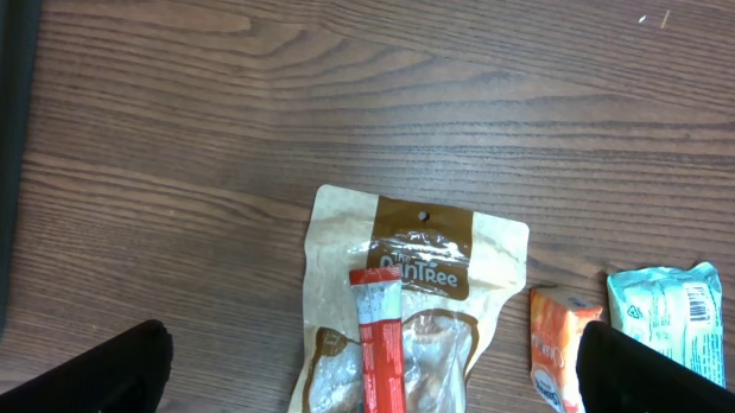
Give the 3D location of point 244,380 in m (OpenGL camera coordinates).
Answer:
(-0.092, -0.130, -0.286)

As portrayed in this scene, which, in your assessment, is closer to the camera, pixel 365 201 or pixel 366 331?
pixel 366 331

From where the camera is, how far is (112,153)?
0.900 ft

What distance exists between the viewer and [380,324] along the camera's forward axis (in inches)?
9.73

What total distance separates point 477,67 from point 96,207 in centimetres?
29.2

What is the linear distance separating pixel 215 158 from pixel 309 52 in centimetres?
10.0

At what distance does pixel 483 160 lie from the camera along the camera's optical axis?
27.8cm

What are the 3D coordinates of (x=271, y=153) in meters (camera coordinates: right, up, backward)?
(-0.069, 0.038, -0.276)

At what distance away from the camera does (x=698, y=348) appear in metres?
0.26

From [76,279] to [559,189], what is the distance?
359mm

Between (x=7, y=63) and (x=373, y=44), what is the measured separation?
24.6 centimetres

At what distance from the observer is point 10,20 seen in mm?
254

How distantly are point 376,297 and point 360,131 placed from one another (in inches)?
4.57

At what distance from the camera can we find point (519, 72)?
0.28m

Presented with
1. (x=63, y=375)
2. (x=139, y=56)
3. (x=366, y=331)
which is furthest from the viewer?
(x=139, y=56)

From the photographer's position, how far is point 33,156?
27.4 centimetres

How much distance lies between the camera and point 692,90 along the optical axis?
27.7 centimetres

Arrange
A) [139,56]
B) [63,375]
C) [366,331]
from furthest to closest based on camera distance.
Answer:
[139,56] → [366,331] → [63,375]

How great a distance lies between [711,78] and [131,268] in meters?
0.45

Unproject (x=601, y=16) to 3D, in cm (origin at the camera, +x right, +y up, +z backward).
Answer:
(16.8, 13.7, -27.3)

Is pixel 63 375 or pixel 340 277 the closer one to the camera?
pixel 63 375

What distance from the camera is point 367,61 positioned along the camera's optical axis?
0.895 feet
